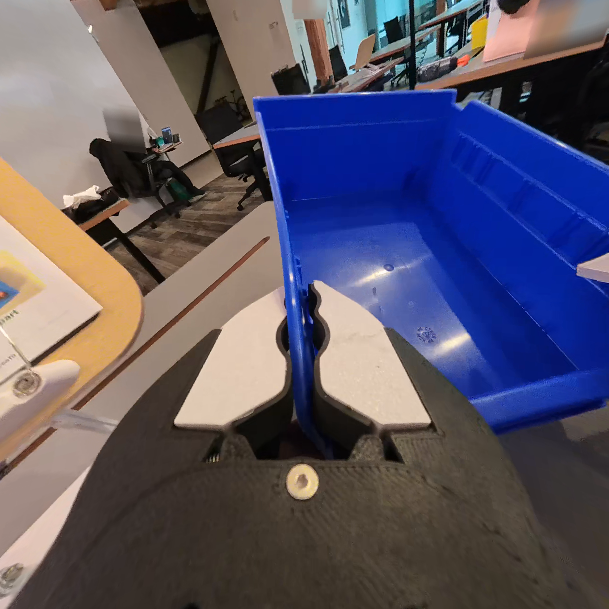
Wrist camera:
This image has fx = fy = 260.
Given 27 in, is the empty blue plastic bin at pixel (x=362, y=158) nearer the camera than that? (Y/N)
Y

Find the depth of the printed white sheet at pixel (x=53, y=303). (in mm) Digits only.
164

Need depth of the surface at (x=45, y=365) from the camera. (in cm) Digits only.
14.6

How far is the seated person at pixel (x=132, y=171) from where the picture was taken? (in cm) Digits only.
336.2

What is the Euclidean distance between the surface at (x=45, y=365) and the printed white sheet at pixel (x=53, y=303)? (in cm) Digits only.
4.2

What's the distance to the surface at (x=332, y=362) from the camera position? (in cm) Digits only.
8.0

